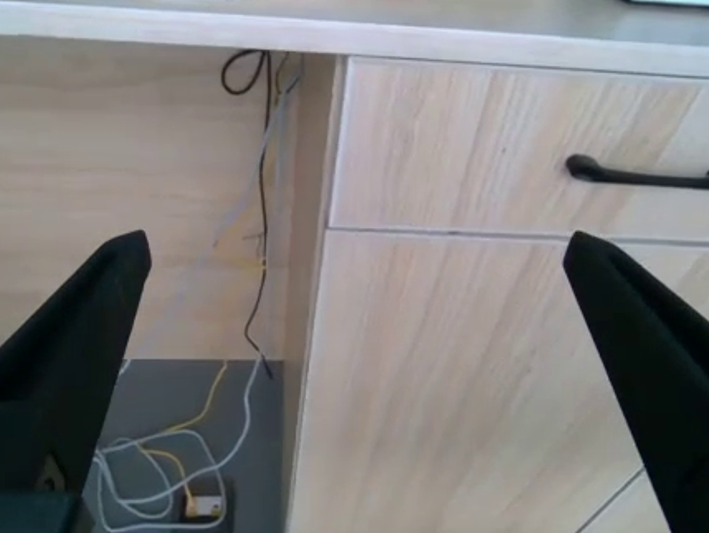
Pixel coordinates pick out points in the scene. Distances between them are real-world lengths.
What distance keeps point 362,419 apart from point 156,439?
2.372ft

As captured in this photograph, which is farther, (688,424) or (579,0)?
(579,0)

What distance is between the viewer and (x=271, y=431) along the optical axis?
1172 millimetres

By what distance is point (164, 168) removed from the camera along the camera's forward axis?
3.064ft

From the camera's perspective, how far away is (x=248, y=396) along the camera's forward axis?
121.4 centimetres

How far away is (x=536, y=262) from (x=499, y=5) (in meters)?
0.19

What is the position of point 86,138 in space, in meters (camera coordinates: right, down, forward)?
(-0.442, -0.213, 0.883)

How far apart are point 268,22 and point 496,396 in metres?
0.44

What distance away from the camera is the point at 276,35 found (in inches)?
11.54

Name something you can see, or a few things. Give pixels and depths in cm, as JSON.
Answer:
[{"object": "cabinet drawers", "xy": [537, 136], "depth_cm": 36.1}]

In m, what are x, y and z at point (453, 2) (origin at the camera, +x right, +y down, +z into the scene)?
(0.062, -0.164, 0.344)

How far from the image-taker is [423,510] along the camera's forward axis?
77.4cm

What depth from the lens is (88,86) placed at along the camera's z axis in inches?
32.62

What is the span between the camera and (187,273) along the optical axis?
110.3cm

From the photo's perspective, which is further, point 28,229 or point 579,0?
point 28,229

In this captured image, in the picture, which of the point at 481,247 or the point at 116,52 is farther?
the point at 116,52

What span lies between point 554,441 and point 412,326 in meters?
0.29

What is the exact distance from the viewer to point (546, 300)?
0.48 meters
